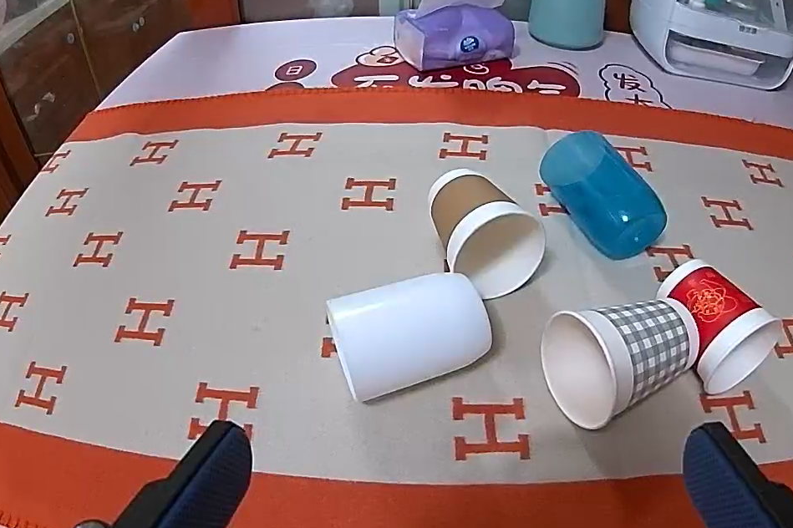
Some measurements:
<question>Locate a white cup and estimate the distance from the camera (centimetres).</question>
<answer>column 410, row 336, 29.5 cm</answer>
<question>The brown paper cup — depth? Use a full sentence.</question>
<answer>The range from the camera to the brown paper cup is 35.1 cm.</answer>
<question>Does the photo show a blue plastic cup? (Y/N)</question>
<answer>Y</answer>
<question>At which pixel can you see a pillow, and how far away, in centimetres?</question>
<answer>I can't answer that: there isn't a pillow in the photo.</answer>
